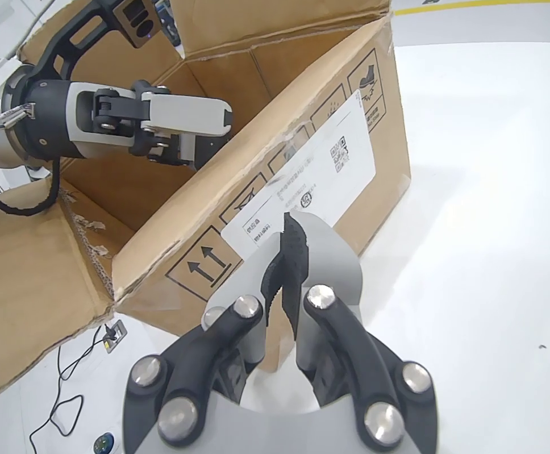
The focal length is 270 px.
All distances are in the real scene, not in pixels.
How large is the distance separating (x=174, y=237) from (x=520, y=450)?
0.725ft

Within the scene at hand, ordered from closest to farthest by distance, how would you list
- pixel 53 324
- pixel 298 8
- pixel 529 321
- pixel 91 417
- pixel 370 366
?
1. pixel 370 366
2. pixel 53 324
3. pixel 529 321
4. pixel 298 8
5. pixel 91 417

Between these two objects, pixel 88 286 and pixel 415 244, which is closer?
pixel 88 286

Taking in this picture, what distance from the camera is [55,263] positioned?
15.8cm

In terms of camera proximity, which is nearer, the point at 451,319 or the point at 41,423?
the point at 451,319

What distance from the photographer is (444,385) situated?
15.8cm

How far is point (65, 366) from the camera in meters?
1.264

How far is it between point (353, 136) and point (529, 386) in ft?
0.632

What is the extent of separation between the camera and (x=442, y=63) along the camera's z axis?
36.2cm

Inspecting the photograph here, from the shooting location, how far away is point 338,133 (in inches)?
7.11

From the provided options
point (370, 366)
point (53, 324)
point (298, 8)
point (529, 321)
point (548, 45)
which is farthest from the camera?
point (548, 45)

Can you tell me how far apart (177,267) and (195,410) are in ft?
0.299

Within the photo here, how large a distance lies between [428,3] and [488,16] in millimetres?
552

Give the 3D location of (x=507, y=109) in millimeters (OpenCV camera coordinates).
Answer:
(249, -126, 268)

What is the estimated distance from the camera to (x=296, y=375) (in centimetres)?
20.1

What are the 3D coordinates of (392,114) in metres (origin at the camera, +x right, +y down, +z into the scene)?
(0.092, -0.089, 0.211)

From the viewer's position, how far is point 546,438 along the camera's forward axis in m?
0.121

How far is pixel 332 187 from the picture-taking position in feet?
0.636

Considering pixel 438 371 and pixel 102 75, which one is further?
pixel 102 75

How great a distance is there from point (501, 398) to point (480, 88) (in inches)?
13.06

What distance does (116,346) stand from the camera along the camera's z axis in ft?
3.917

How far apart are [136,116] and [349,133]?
13.4 centimetres

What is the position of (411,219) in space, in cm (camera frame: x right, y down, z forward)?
(12.9, -0.6, 24.9)
